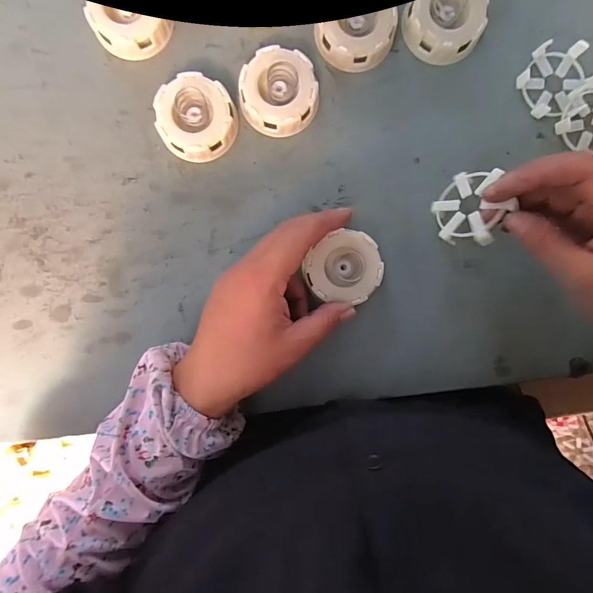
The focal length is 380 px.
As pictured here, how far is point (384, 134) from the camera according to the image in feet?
1.043

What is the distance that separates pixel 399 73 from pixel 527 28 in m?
0.113

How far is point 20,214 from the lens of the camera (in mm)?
311

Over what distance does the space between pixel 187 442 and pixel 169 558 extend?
6.2cm

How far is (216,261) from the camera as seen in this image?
0.315 m

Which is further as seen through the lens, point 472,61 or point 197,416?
point 472,61

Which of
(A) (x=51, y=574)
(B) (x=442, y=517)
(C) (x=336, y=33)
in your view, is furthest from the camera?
(C) (x=336, y=33)

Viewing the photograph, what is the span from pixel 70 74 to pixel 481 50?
1.109ft

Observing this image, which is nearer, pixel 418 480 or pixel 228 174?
pixel 418 480

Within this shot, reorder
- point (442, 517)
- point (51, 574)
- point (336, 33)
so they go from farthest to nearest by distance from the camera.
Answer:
point (336, 33), point (51, 574), point (442, 517)

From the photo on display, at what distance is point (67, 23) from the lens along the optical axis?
0.306 m

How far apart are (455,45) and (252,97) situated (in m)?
0.164

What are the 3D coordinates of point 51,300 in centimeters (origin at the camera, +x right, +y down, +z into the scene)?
(-20.1, 0.3, 31.3)

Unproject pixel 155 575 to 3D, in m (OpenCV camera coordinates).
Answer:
(-0.075, 0.147, 0.202)

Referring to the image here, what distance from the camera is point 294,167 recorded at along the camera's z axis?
31.5 centimetres

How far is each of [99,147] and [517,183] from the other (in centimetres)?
31.3

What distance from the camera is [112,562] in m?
0.255

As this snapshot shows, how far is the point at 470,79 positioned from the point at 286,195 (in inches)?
7.14

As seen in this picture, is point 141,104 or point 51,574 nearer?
point 51,574

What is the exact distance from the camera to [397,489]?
0.199 metres

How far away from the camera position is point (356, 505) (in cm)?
19.6

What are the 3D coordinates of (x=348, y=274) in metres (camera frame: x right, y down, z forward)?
(0.040, -0.017, 0.298)

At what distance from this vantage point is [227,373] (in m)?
0.249
